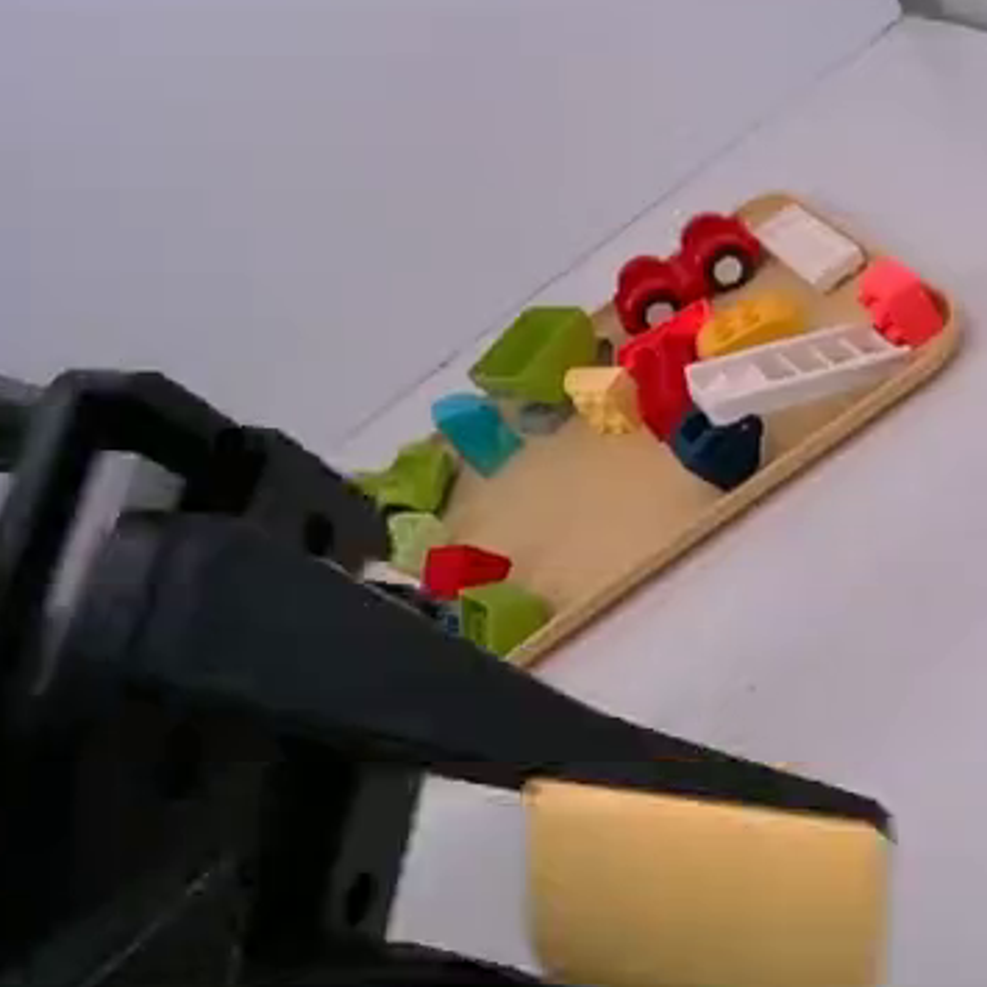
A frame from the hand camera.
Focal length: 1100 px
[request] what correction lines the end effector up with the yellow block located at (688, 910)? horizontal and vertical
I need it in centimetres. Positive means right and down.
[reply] 0.2, 0.3
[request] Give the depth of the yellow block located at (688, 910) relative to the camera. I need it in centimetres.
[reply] 9.8
